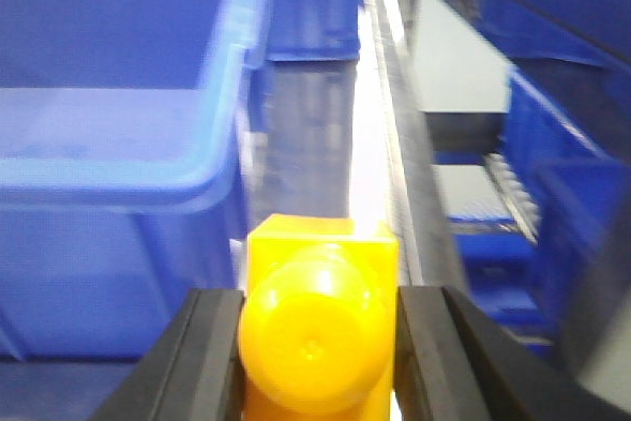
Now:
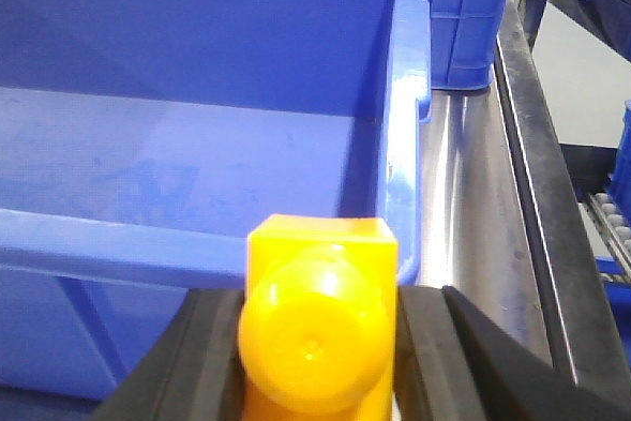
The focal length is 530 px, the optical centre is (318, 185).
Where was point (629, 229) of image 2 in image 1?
[517, 183]
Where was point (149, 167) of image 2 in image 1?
[34, 148]
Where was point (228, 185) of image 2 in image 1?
[112, 158]
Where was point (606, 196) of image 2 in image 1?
[497, 156]
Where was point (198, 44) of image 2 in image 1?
[75, 29]
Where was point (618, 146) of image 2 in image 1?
[506, 110]
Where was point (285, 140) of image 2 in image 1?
[169, 115]
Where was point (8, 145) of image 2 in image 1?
out of view
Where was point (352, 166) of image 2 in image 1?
hidden
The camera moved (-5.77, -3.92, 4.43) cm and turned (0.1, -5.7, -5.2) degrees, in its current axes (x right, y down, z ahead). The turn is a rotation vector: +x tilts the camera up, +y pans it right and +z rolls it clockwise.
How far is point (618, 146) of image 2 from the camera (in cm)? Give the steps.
Same point in image 1: (506, 110)
Lens distortion: small
Corrected for the turn = (506, 110) rotated by (-0.1, 5.7, 5.2) degrees = (574, 128)
Shift in x = 574 - 618 = -44 px
Pixels from centre = 574 - 318 = 256 px
Depth = (focal length * move right - pixels from centre * move ahead) / shift = (530 * (-5.77) - 256 * 4.43) / (-44) = (-3058.1 - 1134.08) / (-44) = -4192.18 / (-44) = 95.3 cm
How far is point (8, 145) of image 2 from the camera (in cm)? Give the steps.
Same point in image 1: out of view, so can't triangulate
Depth: about 50.1 cm
